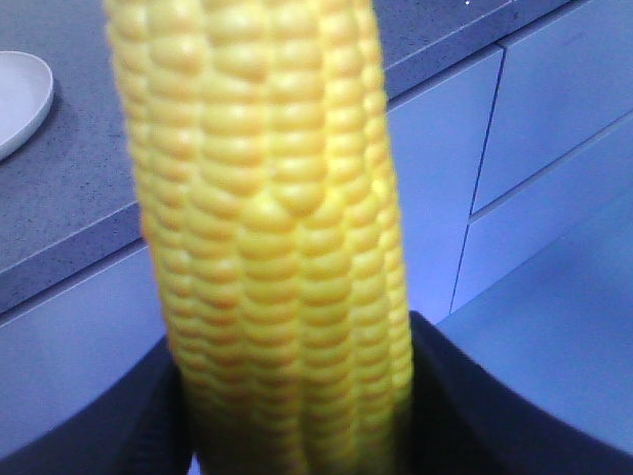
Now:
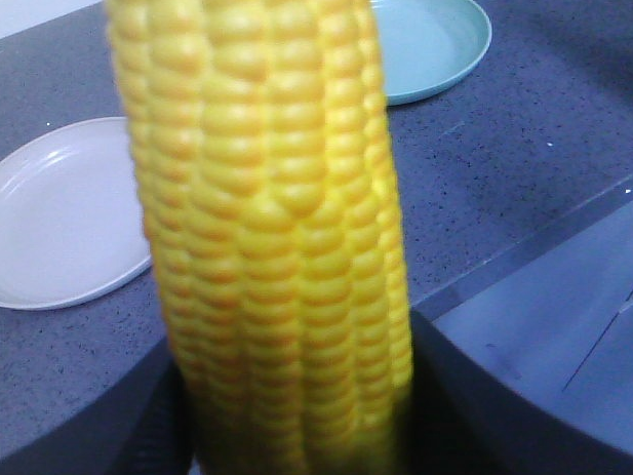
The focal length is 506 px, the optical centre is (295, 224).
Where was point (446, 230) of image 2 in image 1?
hidden
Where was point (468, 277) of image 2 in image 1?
hidden
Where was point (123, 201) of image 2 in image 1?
[4, 111]
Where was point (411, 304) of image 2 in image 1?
hidden
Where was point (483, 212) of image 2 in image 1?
hidden
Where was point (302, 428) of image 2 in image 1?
moved
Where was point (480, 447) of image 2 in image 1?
on the gripper
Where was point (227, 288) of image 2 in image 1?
moved
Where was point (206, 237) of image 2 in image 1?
moved
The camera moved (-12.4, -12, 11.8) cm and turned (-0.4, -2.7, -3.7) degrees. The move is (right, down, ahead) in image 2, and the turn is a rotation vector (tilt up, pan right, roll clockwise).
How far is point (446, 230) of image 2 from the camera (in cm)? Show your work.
In image 1: hidden, so can't triangulate
Estimated depth ≈ 36.6 cm
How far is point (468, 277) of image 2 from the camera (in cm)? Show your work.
In image 1: hidden, so can't triangulate
Estimated depth ≈ 34.7 cm
